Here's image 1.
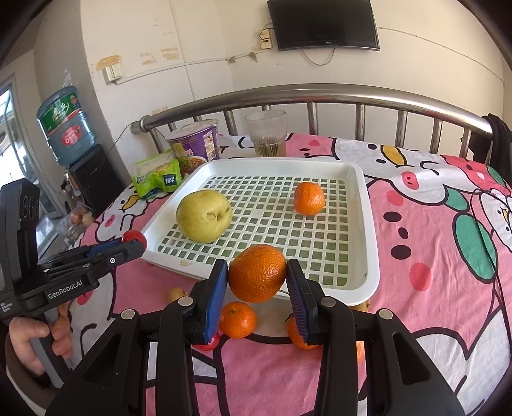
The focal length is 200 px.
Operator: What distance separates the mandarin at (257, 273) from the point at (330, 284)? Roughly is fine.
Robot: In the real scene, the mandarin at (257, 273) and the point at (330, 284) are separated by 0.12 m, point to point.
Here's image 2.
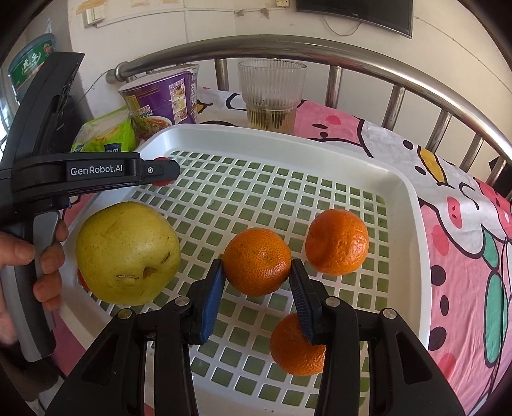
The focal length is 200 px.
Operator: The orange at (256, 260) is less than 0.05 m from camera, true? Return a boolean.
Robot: false
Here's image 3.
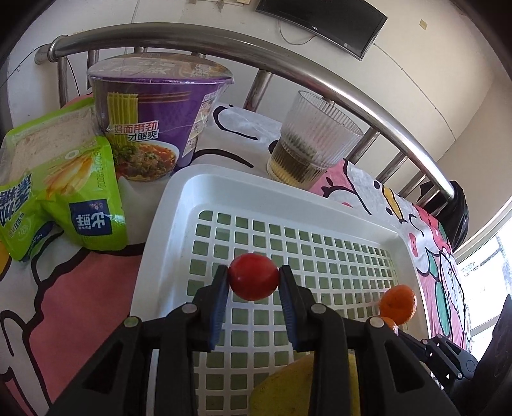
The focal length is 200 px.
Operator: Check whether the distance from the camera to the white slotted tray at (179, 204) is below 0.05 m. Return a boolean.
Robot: false
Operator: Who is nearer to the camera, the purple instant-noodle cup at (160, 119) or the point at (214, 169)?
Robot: Looking at the purple instant-noodle cup at (160, 119) and the point at (214, 169), the camera sits closer to the purple instant-noodle cup at (160, 119).
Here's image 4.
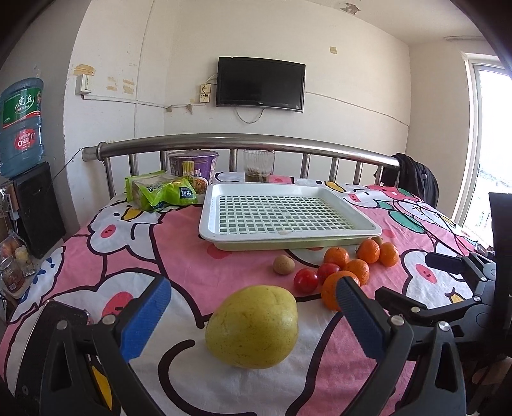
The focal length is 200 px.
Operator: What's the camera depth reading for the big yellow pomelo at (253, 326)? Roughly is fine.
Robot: The depth of the big yellow pomelo at (253, 326) is 0.11 m.
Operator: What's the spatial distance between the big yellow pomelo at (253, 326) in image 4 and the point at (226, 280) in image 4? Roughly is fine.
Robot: The straight-line distance between the big yellow pomelo at (253, 326) in image 4 and the point at (226, 280) in image 4 is 0.12 m.
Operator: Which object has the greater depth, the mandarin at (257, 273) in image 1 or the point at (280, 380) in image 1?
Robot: In terms of distance to the camera, between the mandarin at (257, 273) in image 1 and the point at (280, 380) in image 1 the larger belongs to the point at (280, 380) in image 1.
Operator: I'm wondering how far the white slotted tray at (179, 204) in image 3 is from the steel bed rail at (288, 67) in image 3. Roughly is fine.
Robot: The 3D distance between the steel bed rail at (288, 67) in image 3 and the white slotted tray at (179, 204) in image 3 comes to 0.33 m.
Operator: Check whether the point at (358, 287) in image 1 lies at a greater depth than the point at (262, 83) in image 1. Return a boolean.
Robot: false
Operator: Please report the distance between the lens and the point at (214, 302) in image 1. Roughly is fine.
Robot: The point at (214, 302) in image 1 is at a depth of 0.08 m.
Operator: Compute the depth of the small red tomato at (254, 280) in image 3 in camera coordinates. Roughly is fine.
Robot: By my estimate, the small red tomato at (254, 280) in image 3 is 0.11 m from the camera.
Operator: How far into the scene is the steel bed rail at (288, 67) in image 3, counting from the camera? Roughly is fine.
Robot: Along the camera's viewing axis, the steel bed rail at (288, 67) in image 3 is 0.28 m out.
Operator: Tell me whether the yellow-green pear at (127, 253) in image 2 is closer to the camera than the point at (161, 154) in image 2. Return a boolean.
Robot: true
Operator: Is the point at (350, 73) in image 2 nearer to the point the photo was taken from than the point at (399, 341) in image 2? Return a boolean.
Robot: false
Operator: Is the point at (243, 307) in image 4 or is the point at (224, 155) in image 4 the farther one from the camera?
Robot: Seen from the camera, of the point at (243, 307) in image 4 and the point at (224, 155) in image 4 the further one is the point at (224, 155) in image 4.
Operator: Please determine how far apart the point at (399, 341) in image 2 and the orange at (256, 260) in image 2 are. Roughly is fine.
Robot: The actual distance between the point at (399, 341) in image 2 and the orange at (256, 260) in image 2 is close to 0.08 m.
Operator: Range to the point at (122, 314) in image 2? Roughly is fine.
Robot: The camera is separated from the point at (122, 314) in image 2 by 0.06 m.
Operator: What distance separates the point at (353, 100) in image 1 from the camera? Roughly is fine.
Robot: Looking through the camera, the point at (353, 100) in image 1 is about 0.42 m away.
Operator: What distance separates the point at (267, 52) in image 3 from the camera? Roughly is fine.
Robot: Along the camera's viewing axis, the point at (267, 52) in image 3 is 0.25 m out.
